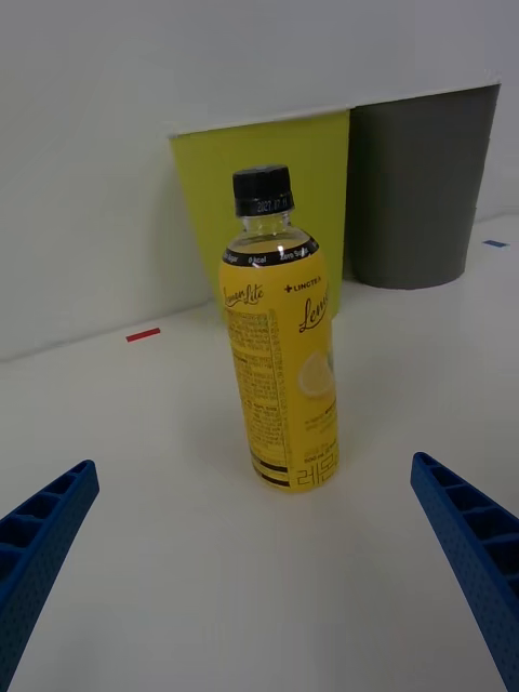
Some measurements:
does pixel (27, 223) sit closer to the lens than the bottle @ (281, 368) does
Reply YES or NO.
NO

